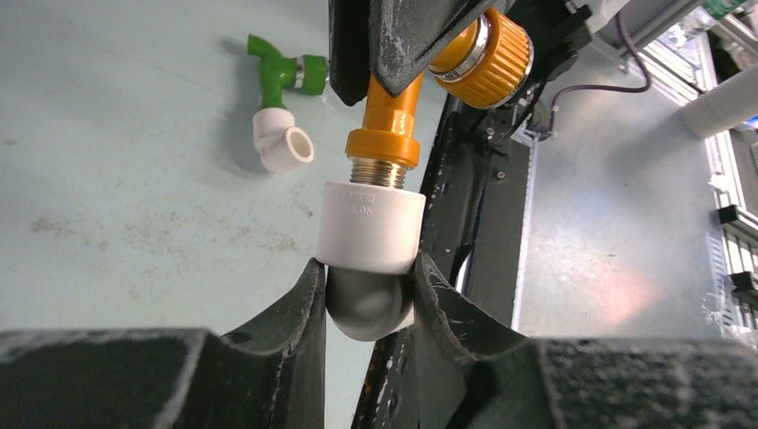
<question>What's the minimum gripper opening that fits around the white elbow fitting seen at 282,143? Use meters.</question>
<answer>0.043m</answer>
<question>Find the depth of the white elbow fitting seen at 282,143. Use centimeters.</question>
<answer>31.6cm</answer>
